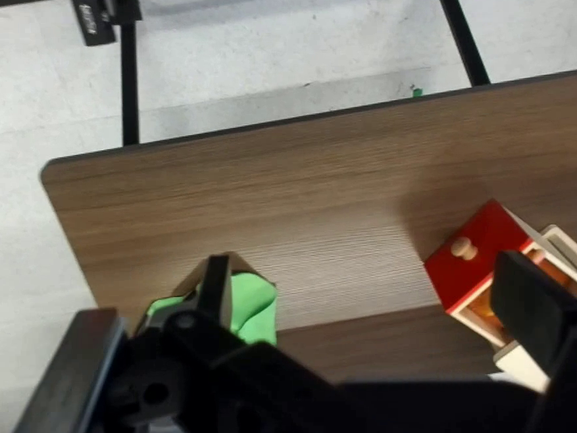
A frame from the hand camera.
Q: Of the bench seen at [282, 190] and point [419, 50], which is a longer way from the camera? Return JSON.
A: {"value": "point [419, 50]"}
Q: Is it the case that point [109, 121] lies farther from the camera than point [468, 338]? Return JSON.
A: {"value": true}
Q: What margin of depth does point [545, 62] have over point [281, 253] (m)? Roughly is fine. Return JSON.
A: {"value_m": 0.7}
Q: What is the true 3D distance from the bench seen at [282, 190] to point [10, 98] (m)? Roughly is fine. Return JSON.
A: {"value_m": 1.1}
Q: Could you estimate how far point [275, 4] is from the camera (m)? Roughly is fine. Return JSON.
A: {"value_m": 1.2}
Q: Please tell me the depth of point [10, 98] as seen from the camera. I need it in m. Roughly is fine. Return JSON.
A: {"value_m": 1.3}
